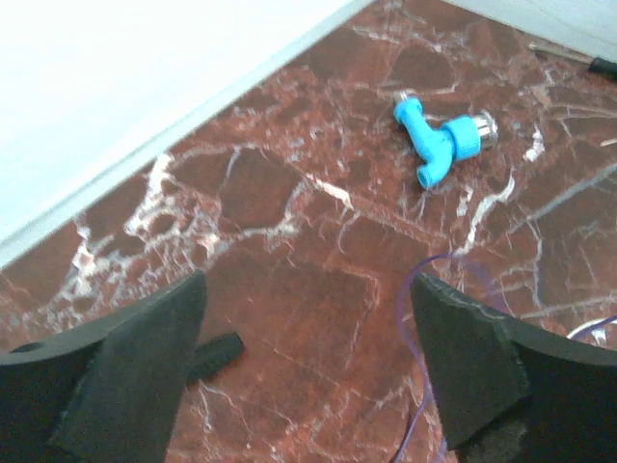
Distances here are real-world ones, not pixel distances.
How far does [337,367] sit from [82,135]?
281mm

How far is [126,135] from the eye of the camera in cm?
35.2

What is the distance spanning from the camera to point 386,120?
0.389m

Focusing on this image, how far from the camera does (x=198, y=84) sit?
390mm

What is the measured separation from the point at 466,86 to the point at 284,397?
375mm

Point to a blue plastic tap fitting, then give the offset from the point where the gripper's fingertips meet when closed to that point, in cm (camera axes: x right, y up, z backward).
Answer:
(439, 144), offset (12.3, 9.7, -18.8)

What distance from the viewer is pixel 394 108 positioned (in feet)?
1.301

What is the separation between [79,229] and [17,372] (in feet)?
0.992

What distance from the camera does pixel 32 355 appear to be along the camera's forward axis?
2.66 inches

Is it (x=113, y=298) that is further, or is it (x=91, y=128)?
(x=91, y=128)

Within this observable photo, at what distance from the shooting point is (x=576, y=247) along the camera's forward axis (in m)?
0.311

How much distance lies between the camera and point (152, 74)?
0.341 meters

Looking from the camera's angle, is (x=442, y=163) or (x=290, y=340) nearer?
(x=290, y=340)

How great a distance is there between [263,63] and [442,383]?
41.4cm

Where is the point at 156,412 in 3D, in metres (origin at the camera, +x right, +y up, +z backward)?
(-0.040, -0.047, -0.097)

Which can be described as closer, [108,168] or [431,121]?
[108,168]

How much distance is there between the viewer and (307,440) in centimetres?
23.4

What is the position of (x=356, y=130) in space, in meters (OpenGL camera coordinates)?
(0.047, 0.103, -0.379)
